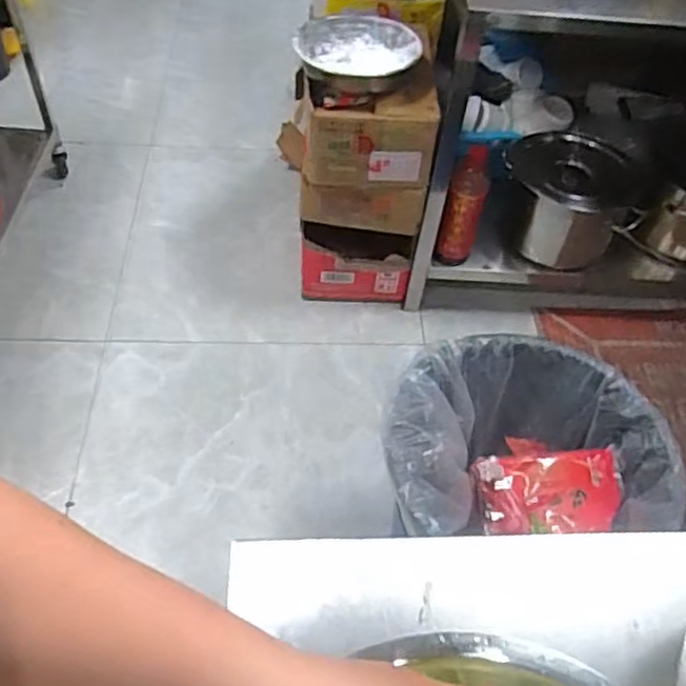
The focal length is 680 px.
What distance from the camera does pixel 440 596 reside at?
55.1 centimetres

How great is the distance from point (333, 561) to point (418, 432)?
47.7 cm

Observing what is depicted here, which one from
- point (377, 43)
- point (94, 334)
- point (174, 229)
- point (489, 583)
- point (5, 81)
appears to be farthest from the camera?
point (5, 81)

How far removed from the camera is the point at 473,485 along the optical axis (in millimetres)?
1171

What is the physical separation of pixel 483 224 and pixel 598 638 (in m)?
1.610

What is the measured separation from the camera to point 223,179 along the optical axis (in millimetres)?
2033

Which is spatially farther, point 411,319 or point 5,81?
point 5,81

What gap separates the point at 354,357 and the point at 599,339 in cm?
65.7

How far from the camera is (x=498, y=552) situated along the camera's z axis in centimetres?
57.8

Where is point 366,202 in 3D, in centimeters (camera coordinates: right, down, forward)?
(5.3, -31.3, 151.5)

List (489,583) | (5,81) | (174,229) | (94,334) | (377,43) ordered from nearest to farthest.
1. (489,583)
2. (377,43)
3. (94,334)
4. (174,229)
5. (5,81)

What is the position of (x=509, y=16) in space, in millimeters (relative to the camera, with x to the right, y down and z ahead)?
(299, -586, 1219)

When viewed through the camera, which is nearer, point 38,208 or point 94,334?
point 94,334

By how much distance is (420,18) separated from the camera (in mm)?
1581

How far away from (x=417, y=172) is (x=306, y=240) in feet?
1.198

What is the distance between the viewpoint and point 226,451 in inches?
59.08

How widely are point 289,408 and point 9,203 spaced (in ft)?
3.560

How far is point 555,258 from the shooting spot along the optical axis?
1.705 metres

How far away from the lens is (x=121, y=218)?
193.7 cm

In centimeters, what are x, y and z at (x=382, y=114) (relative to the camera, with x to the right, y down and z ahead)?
(8.0, -46.7, 138.5)

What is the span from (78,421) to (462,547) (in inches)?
47.57

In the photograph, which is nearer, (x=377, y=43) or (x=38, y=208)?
(x=377, y=43)

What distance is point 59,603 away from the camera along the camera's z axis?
0.290 m
